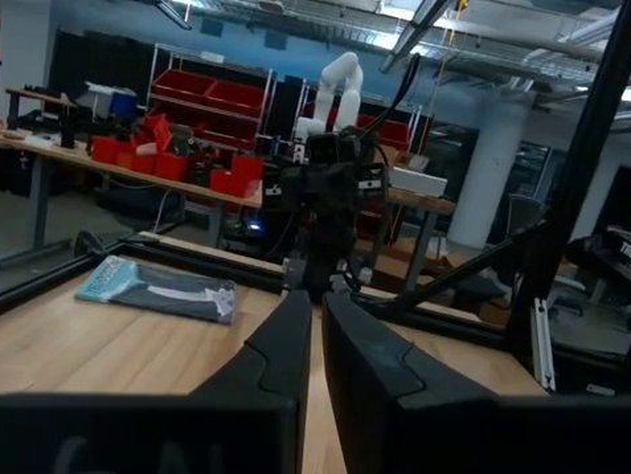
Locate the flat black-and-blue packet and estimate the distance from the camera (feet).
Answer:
159,286, 2.2 feet
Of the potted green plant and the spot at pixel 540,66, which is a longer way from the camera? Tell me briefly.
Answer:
I can't see the potted green plant here.
